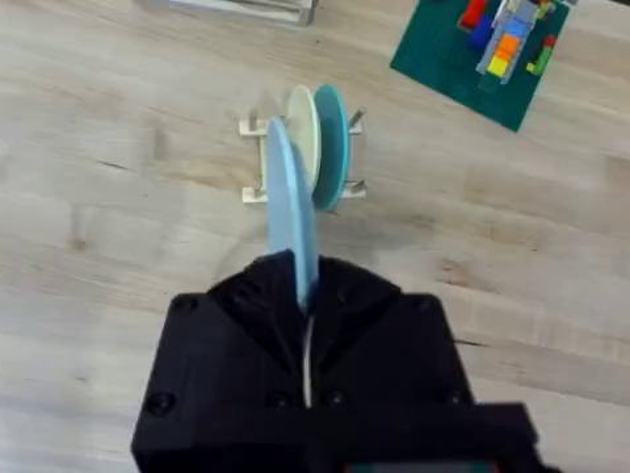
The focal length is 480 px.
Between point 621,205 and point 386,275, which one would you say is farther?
point 621,205

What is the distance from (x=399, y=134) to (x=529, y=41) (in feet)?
0.613

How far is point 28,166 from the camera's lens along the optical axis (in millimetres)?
460

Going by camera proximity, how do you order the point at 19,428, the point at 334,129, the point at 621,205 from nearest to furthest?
the point at 334,129 → the point at 19,428 → the point at 621,205

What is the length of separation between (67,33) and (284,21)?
0.717 ft

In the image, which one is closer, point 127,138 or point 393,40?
point 127,138

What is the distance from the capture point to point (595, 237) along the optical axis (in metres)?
0.552

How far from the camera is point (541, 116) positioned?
0.547 metres

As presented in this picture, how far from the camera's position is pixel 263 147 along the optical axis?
0.490 metres

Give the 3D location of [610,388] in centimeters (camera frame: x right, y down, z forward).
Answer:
(33.1, 17.0, 54.9)

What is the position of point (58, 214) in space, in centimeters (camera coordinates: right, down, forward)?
(-25.2, -2.1, 46.4)

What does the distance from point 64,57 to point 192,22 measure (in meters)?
0.131

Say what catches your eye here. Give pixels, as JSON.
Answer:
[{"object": "light blue plate", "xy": [285, 197]}]

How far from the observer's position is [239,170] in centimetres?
49.3

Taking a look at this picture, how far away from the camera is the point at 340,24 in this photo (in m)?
0.514

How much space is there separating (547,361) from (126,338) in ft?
1.473

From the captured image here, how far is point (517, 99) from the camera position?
1.773ft

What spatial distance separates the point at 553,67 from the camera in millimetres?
552
